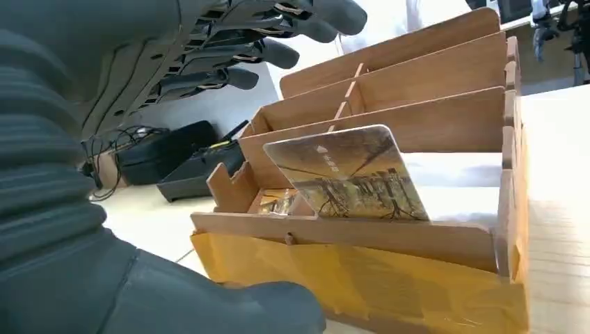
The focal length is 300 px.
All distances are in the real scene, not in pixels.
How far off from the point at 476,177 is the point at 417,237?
0.047m

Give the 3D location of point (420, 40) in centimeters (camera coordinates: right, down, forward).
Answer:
(9.2, -9.3, 21.7)

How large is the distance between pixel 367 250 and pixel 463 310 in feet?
0.145

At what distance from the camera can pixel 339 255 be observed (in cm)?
14.7

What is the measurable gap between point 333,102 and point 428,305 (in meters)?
0.162

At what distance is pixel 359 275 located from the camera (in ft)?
0.479

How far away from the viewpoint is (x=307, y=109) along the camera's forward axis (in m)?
0.259

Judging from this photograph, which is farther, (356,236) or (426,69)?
(426,69)

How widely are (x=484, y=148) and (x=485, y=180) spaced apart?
1.34 inches

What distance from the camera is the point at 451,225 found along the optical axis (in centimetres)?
10.9

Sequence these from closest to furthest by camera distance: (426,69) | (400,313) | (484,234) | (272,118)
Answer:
(484,234)
(400,313)
(426,69)
(272,118)

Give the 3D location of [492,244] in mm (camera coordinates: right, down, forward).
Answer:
(69, 26, 104)

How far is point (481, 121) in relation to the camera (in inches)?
6.14

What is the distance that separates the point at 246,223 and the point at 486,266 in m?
0.122

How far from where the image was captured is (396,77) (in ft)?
0.702

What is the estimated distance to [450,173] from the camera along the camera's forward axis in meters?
0.146

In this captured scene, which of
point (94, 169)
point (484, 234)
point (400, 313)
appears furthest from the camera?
point (94, 169)

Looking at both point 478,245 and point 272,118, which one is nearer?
point 478,245

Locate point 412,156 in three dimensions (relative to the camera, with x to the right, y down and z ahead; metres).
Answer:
(0.065, -0.007, 0.167)

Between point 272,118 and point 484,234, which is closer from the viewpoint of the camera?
point 484,234

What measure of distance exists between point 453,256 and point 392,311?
4.9cm

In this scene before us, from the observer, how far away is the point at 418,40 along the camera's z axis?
0.716 feet

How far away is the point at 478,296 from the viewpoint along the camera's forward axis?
0.378 ft
